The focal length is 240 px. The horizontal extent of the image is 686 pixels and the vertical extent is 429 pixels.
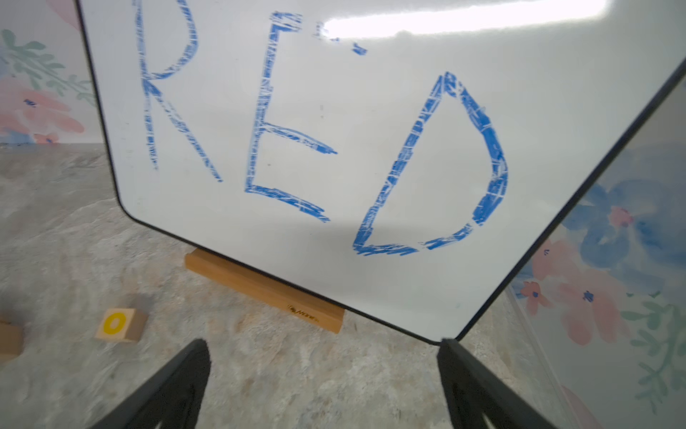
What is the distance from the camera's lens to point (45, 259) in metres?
0.313

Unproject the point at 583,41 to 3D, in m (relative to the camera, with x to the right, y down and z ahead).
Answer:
(0.146, -0.092, 0.137)

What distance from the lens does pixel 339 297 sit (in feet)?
0.879

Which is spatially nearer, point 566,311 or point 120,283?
point 120,283

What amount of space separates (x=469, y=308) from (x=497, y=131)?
156 millimetres

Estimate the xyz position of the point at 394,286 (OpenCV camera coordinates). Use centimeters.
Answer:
(6.7, 6.8, 24.4)

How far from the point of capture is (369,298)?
10.15 inches

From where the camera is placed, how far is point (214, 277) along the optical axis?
0.903ft

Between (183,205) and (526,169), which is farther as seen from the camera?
(183,205)

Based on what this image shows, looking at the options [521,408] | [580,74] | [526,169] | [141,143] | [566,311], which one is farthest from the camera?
[566,311]

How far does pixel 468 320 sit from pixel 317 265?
0.160 m

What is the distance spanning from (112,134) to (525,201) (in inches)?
15.30

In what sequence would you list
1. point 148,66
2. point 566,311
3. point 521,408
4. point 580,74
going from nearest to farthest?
point 521,408 → point 580,74 → point 148,66 → point 566,311

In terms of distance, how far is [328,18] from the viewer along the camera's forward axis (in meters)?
0.163

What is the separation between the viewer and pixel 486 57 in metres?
0.150

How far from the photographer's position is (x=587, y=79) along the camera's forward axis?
143 mm

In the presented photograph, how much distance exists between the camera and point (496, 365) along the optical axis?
0.307 m

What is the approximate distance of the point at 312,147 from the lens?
20.3 centimetres

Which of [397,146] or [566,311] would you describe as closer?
[397,146]

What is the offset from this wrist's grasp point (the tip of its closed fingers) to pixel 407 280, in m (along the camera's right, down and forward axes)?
(0.078, 0.010, 0.141)

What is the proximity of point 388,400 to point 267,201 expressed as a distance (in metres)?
0.251

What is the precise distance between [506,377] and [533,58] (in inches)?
13.19

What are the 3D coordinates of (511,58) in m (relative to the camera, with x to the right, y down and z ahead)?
(0.113, -0.090, 0.147)

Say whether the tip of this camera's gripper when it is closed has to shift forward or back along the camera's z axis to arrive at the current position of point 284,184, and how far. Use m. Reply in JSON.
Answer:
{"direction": "forward", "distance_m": 0.130}

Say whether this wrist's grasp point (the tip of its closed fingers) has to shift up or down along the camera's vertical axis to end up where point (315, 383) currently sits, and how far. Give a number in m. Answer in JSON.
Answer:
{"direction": "down", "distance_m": 0.131}

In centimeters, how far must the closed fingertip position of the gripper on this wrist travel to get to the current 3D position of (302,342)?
22.6

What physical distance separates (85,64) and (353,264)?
459mm
